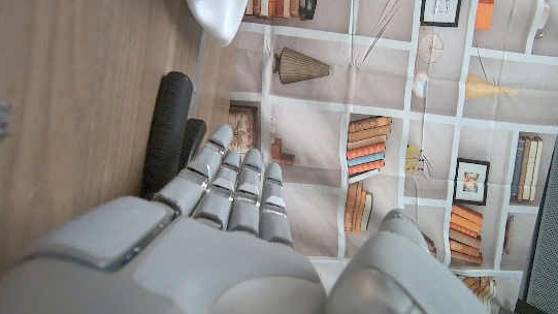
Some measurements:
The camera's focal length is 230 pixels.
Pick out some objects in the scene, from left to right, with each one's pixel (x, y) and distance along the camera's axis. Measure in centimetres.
1. black cylindrical handle: [162, 159], 17.7 cm
2. black cylindrical handle: [195, 130], 23.8 cm

